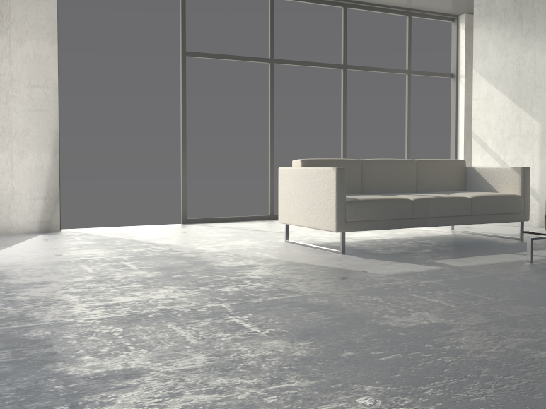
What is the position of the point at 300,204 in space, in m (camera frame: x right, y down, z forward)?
(0.20, 0.00, 4.64)

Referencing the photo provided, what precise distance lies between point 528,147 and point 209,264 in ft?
12.8

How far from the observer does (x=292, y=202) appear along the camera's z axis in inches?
187

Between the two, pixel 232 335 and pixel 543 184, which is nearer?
pixel 232 335

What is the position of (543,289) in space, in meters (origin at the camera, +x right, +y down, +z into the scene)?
(1.31, 0.42, 3.12)

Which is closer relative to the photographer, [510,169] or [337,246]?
[337,246]

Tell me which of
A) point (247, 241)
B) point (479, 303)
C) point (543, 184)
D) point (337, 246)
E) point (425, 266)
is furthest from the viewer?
point (543, 184)

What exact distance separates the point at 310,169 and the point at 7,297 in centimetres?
233

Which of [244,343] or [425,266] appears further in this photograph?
[425,266]

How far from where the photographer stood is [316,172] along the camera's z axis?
4.44 meters

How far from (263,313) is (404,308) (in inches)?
24.0

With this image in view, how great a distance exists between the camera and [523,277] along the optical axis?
11.3ft

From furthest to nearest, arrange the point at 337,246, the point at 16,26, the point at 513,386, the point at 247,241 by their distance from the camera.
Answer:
the point at 16,26, the point at 247,241, the point at 337,246, the point at 513,386

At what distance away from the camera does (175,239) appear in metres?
5.13

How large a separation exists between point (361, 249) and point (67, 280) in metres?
2.15

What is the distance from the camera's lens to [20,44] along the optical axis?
5.40 m

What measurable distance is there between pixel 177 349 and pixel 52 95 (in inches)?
163

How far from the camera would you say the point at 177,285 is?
125 inches

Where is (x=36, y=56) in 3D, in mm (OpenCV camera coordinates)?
(-2107, -1322, 5473)

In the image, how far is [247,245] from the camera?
4.75 metres

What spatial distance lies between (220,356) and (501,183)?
3.92 meters

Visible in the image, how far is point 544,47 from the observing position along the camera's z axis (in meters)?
6.07

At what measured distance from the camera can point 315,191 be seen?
4.46m
